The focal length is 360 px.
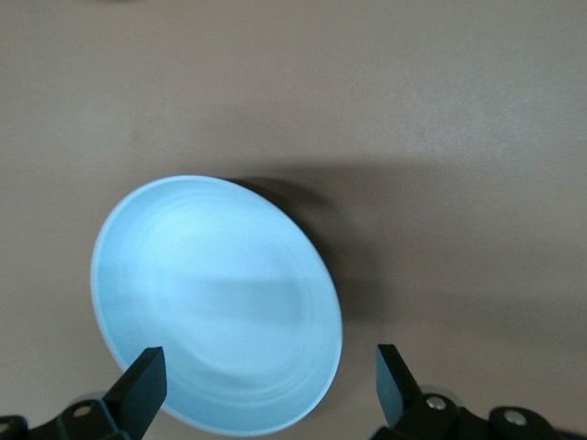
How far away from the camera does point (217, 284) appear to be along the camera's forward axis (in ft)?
0.915

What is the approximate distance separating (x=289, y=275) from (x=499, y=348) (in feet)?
0.484

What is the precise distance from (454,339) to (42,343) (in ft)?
1.203

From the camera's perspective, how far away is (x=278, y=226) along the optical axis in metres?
0.251

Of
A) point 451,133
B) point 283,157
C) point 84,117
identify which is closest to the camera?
point 451,133

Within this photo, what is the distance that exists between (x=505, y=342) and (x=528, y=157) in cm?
11.9

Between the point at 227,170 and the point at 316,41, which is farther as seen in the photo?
the point at 227,170

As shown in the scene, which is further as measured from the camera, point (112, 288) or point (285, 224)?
point (112, 288)

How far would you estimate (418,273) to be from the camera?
239 millimetres

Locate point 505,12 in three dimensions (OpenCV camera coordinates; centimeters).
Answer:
(11.8, -11.5, 19.7)

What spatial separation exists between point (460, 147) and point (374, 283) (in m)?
0.104

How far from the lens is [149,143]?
276 millimetres

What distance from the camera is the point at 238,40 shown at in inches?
9.53

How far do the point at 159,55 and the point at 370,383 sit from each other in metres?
0.285

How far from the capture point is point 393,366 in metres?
0.127

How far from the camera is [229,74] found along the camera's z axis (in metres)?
0.248

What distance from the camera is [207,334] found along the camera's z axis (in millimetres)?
290

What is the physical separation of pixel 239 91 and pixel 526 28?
0.175 meters

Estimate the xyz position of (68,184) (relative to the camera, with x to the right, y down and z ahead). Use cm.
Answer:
(-19.2, -3.0, 30.4)

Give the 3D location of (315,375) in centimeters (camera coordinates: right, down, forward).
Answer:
(1.6, 11.1, 25.4)

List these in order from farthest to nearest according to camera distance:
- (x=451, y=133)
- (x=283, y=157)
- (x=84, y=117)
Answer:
(x=84, y=117), (x=283, y=157), (x=451, y=133)

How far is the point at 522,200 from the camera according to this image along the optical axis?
0.697 feet

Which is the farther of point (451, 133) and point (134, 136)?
point (134, 136)
